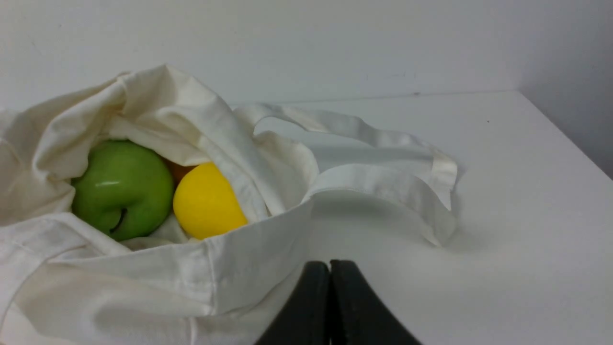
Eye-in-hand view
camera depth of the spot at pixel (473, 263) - 14.1 inches
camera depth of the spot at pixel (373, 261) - 14.1 inches
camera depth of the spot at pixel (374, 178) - 12.5 inches
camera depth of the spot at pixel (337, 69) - 23.2 inches
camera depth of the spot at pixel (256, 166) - 12.0 inches
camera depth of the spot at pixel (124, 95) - 12.0 inches
